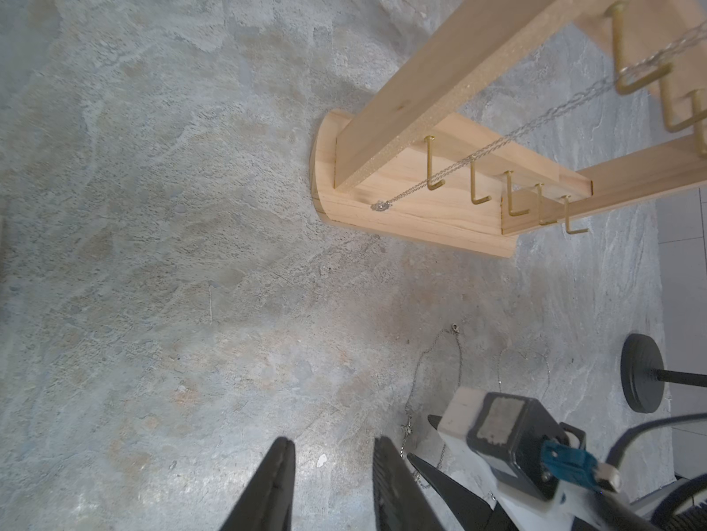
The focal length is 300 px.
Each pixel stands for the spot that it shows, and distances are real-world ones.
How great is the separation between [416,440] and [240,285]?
0.638 ft

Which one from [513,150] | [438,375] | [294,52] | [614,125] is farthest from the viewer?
[614,125]

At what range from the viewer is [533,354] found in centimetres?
35.8

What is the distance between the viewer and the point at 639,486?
460 millimetres

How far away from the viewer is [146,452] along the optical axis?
0.158 meters

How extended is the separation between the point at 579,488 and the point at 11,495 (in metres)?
0.270

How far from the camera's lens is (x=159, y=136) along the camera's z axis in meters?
0.182

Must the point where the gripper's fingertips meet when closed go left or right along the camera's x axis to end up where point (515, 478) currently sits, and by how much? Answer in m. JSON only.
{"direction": "right", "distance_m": 0.080}

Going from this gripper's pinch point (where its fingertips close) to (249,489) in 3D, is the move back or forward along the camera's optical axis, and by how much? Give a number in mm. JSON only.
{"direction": "back", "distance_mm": 25}

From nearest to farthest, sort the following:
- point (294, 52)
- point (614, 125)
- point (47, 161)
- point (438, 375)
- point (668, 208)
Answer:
1. point (47, 161)
2. point (294, 52)
3. point (438, 375)
4. point (614, 125)
5. point (668, 208)

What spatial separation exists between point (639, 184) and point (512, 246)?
118 mm

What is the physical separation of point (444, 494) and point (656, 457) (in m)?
0.528

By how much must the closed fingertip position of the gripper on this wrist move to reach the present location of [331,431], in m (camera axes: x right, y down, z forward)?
(-0.011, 0.062, 0.124)

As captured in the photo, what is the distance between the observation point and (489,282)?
0.331 metres

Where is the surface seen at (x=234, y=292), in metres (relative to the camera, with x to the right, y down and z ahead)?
(-0.081, 0.017, 0.194)

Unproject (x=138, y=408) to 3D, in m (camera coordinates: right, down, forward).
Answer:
(-0.123, 0.077, 0.159)

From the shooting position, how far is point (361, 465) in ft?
0.740

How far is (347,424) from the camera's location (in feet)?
0.735

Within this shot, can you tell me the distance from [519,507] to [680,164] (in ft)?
0.796

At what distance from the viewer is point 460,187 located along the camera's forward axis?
0.296 m

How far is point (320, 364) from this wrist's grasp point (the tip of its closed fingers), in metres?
0.128

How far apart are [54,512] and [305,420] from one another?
0.453 ft

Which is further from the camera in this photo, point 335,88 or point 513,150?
point 335,88

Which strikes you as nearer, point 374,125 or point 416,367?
point 374,125

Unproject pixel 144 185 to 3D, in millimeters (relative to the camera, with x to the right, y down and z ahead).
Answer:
(-128, -46, 175)

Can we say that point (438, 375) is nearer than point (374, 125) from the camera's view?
No

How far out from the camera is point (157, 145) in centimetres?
18.1
